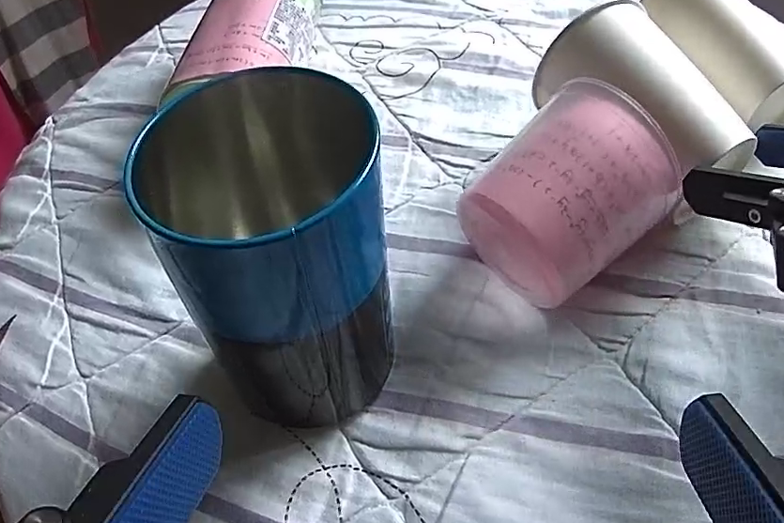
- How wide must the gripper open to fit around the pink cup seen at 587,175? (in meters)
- ~0.06 m.
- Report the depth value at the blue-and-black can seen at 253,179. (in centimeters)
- ~16 cm.
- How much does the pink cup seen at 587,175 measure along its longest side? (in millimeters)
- ~81 mm.
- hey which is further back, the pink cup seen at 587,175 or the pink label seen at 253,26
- The pink label.
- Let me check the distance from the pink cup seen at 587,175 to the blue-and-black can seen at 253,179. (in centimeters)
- ~11 cm.
